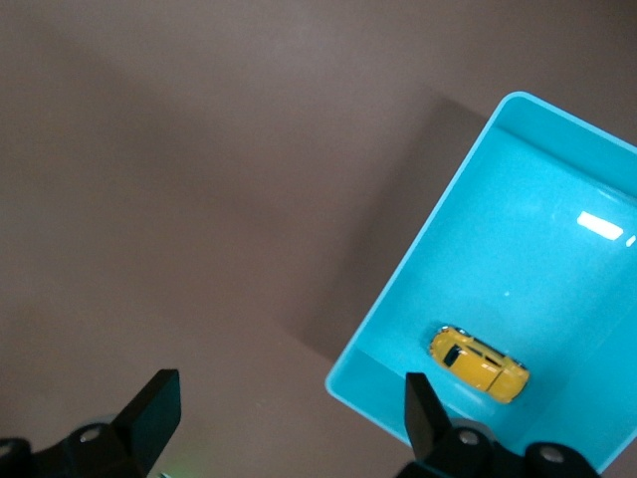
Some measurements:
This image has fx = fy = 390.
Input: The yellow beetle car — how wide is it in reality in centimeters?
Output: Approximately 4.6cm.
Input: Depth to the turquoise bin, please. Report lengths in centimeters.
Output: Approximately 40.5cm.
